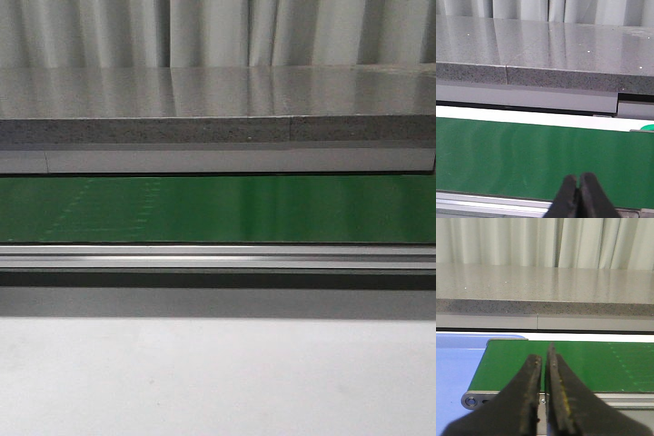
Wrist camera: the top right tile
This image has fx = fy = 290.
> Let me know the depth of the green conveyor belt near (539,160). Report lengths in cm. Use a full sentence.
The range from the camera to the green conveyor belt near (539,160) is 31.9 cm.
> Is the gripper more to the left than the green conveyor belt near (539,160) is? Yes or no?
no
